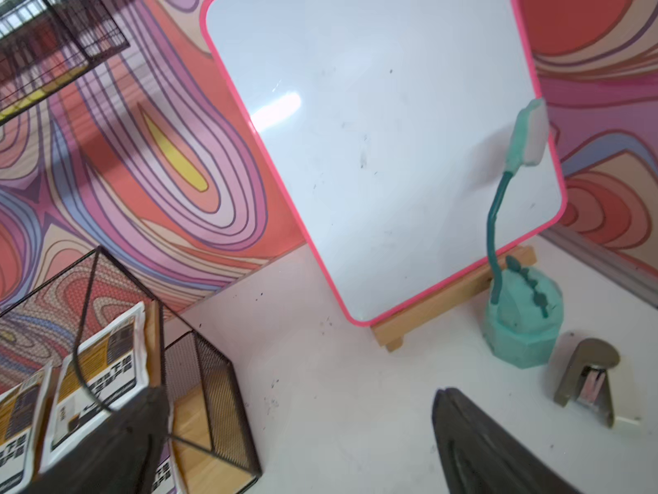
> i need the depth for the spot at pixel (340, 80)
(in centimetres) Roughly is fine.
Roughly 28 centimetres.
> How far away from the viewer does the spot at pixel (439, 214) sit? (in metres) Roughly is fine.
0.33 metres, roughly.
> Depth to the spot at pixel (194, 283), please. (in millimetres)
Roughly 563 millimetres.
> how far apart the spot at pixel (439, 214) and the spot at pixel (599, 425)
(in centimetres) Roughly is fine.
Around 22 centimetres.
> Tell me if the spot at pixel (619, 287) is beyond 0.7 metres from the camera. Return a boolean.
false
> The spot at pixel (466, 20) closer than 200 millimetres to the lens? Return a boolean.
false
